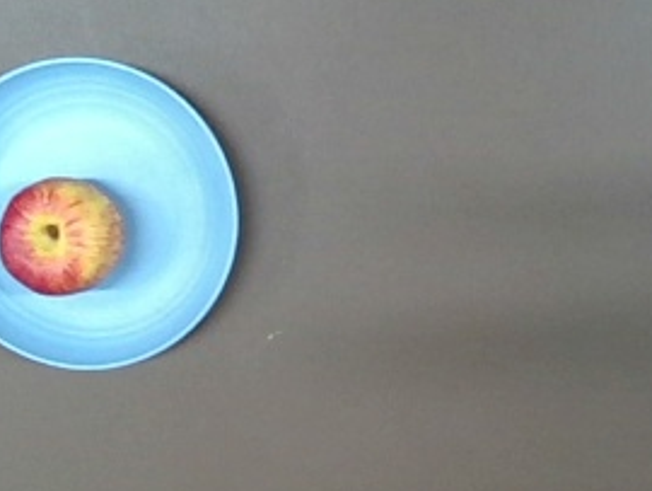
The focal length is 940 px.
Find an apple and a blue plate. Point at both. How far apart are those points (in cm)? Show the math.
Apple: at (63, 228), depth ≈ 55.7 cm
Blue plate: at (105, 122), depth ≈ 60.3 cm
Offset in the image plane ≈ 7.2 cm
Depth offset = 60.3 - 55.7 = 4.6 cm
Distance = sqrt(offset in the image plane^2 + depth offset^2) = sqrt(7.2^2 + 4.6^2) = 8.5 cm
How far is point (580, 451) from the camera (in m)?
0.64
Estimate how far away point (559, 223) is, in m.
0.62
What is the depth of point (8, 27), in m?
0.60
